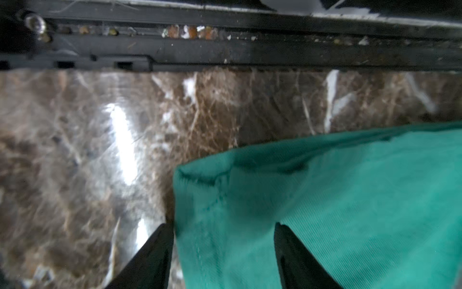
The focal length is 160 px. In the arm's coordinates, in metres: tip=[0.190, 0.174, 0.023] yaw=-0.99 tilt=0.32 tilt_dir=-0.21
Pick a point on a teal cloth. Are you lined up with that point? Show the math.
Teal cloth: pixel (364, 192)
Spot straight below the gripper: (223, 217)
Error right in the image ~ 0.095 m
Error up in the image ~ 0.014 m
Image right, in the arm's axes = (cos(yaw), sin(yaw)) = (cos(-0.99), sin(-0.99)) = (0.549, -0.836)
Image up, in the arm's axes = (-sin(yaw), cos(yaw)) = (0.836, 0.549)
Move = error right * image right + error up * image up = 0.095 * (0.549, -0.836) + 0.014 * (0.836, 0.549) = (0.064, -0.072) m
Goal = tip + move = (0.190, 0.174) + (0.064, -0.072) = (0.254, 0.102) m
Length of the move = sqrt(0.064**2 + (-0.072)**2) = 0.096 m
Lined up (within 0.02 m)? 0.096 >= 0.02, so no
